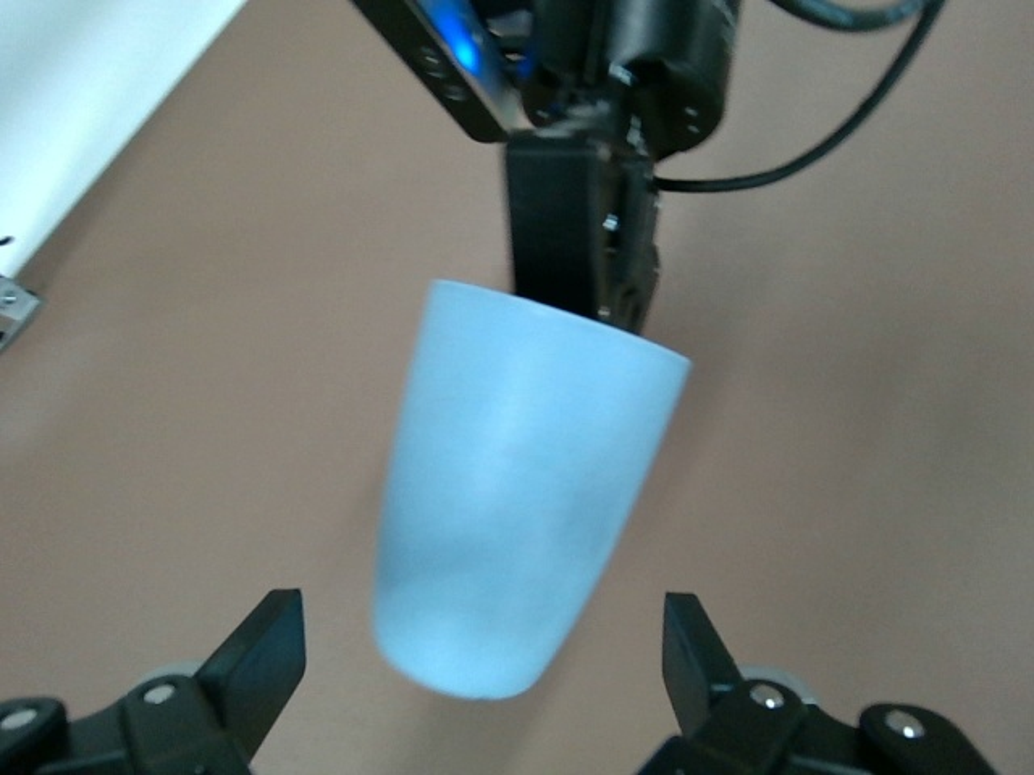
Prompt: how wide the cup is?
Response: 0.068 metres

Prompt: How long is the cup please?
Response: 0.109 metres

